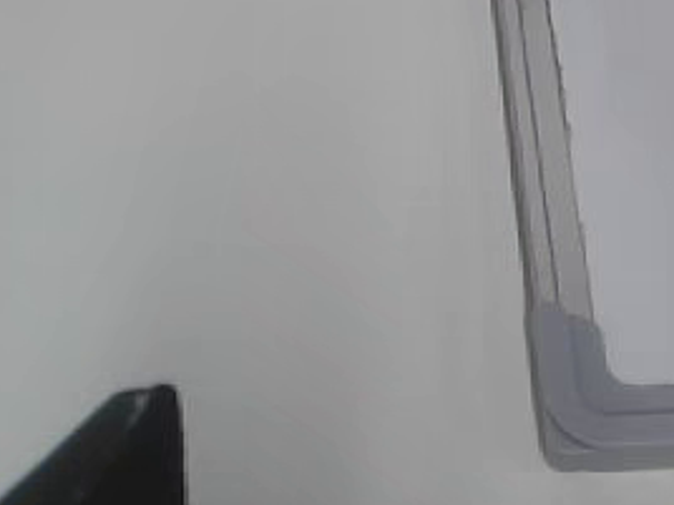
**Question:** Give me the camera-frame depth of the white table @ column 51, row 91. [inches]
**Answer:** Close to 17.9 in.

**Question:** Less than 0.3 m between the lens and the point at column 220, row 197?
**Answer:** no

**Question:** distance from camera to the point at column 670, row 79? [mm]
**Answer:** I'd estimate 429 mm.

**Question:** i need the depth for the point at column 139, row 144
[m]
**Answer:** Depth: 0.438 m.

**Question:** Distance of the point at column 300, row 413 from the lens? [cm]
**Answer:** Depth: 37.9 cm.

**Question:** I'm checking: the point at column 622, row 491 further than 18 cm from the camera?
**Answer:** yes

